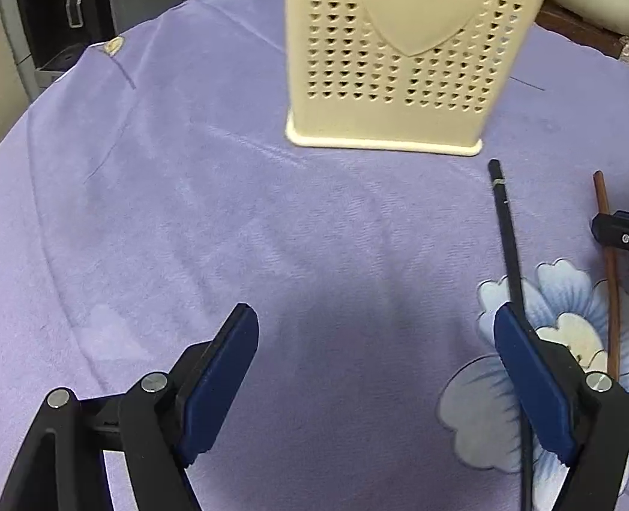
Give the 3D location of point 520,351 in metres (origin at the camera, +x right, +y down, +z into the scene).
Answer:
(0.055, 0.028, 0.088)

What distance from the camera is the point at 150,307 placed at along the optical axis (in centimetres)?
16.8

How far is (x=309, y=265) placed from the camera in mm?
181

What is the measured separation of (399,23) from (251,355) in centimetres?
16.1

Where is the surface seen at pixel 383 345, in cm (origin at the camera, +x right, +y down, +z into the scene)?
(3.0, 4.0, 15.9)

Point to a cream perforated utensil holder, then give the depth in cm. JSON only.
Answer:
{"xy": [405, 36], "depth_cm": 15.8}

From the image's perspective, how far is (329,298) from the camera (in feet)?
0.56

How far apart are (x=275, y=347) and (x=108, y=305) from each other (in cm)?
8.9

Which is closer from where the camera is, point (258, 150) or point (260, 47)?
point (258, 150)

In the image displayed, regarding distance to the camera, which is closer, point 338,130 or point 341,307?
point 341,307

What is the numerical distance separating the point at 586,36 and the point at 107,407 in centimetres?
76.5

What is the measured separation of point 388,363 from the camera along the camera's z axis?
15.4 centimetres

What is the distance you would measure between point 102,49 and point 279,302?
1.136 feet

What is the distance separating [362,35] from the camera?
161mm

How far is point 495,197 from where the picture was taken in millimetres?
204

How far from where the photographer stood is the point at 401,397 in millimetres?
146

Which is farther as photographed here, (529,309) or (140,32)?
(140,32)

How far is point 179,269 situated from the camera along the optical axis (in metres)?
0.18
